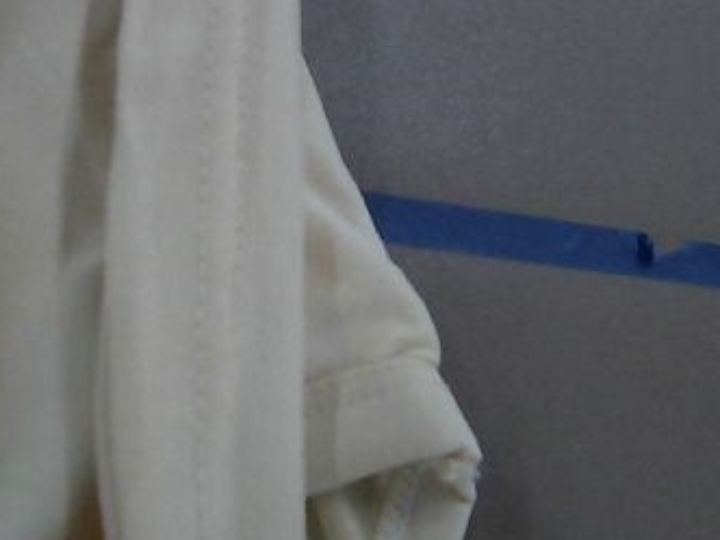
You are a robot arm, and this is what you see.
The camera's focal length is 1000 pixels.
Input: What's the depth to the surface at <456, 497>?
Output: approx. 180 mm
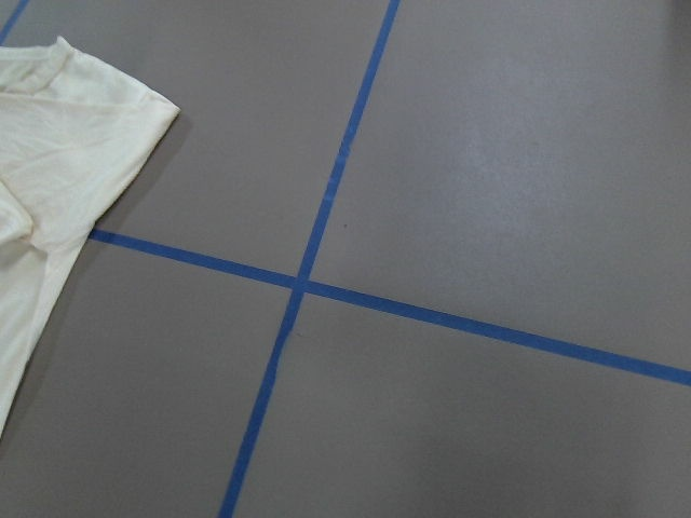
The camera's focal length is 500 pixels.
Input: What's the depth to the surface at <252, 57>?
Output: approx. 481 mm
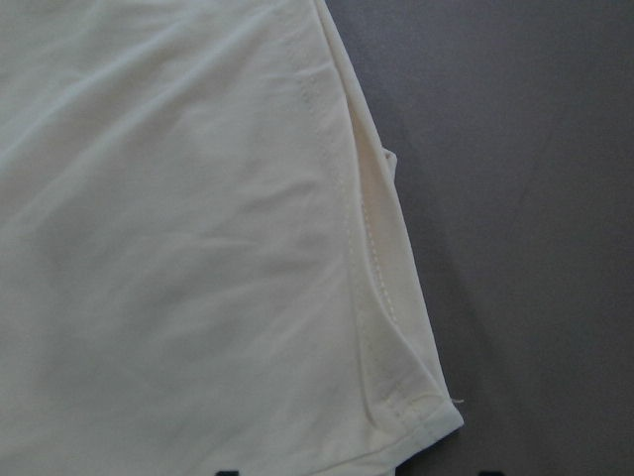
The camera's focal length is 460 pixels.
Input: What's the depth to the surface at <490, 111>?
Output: approx. 209 mm
